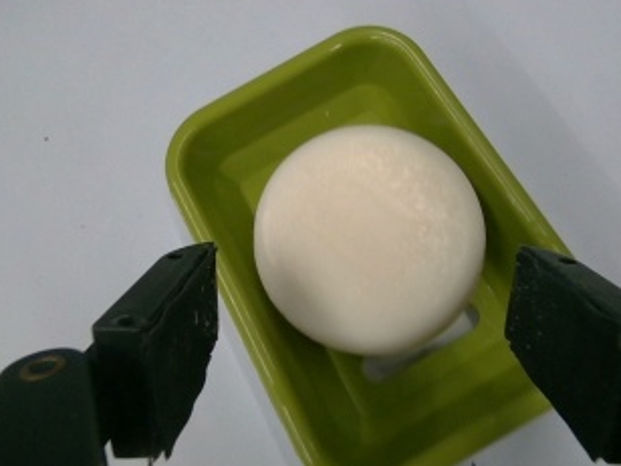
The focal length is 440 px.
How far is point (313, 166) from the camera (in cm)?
12.3
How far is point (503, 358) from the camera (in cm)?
13.6
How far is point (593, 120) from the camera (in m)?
0.163
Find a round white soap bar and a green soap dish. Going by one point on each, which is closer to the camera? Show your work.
Round white soap bar: pixel (369, 237), depth ≈ 11.7 cm
Green soap dish: pixel (297, 118), depth ≈ 15.8 cm
Comparison: 11.7 < 15.8
Closer to the camera: round white soap bar
